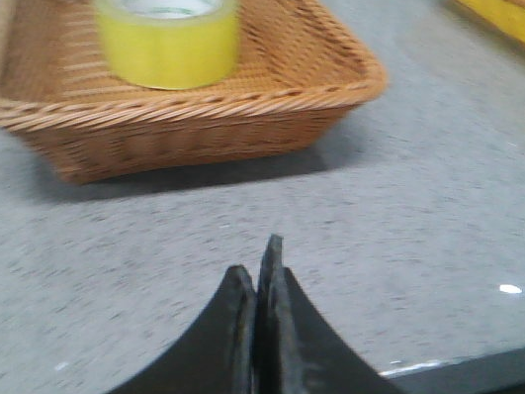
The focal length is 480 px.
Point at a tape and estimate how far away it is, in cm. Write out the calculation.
Location: (167, 29)
Endpoints: (99, 34), (238, 30)
Span in the image = sqrt((238 - 99)**2 + (34 - 30)**2) = 139 px
Actual span ~ 10.6 cm
Distance from the camera = focal length * actual span / span in the image = 480 * 10.6 / 139 = 36.6 cm
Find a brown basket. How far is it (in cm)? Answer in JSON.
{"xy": [43, 86], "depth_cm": 33.5}
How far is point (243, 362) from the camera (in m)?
0.079
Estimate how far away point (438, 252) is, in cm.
27.5
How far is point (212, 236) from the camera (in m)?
0.274
